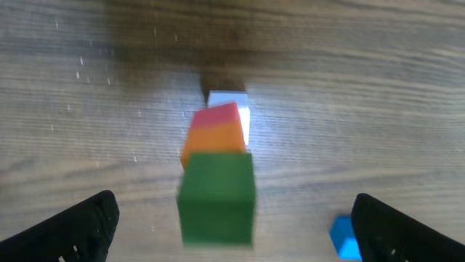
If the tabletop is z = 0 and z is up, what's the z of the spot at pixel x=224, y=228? 0.104 metres
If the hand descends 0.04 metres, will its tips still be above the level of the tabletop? Yes
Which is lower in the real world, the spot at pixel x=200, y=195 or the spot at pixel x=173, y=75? The spot at pixel x=173, y=75
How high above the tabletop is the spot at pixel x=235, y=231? 0.105 metres
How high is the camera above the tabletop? 0.160 metres
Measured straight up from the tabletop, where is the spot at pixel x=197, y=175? 0.092 metres
